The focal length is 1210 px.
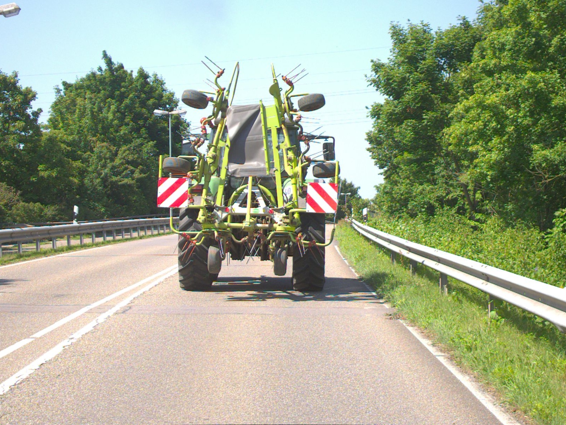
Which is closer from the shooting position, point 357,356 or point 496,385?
point 496,385

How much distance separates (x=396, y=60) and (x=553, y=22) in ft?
47.1

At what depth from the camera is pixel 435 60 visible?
4056 cm

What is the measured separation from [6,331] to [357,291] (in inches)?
289

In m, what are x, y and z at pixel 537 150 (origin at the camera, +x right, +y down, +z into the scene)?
(5.94, -1.43, 28.38)

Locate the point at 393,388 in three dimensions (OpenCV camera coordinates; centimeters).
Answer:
(86, 137, 952)

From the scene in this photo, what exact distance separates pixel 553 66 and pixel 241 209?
13387mm

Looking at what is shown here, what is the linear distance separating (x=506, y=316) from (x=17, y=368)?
17.2 feet

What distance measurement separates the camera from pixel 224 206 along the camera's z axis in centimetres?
1700

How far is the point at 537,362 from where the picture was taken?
9.73m

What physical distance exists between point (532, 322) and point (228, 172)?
7.59 m

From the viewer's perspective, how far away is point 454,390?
9.40 metres

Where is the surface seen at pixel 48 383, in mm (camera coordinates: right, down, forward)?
(-1881, 1360, 9725)

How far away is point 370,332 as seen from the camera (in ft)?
43.5

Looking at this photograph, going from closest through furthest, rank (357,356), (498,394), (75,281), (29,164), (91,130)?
(498,394)
(357,356)
(75,281)
(29,164)
(91,130)

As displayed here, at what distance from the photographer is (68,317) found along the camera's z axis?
47.7 feet

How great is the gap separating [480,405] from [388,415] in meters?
0.77

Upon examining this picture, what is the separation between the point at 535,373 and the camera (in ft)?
29.7

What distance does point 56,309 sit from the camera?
51.2ft

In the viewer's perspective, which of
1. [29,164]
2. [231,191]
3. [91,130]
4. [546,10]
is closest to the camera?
[231,191]

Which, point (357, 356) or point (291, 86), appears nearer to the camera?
point (357, 356)

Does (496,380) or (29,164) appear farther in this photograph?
(29,164)

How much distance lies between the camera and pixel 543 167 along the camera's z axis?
98.5 feet
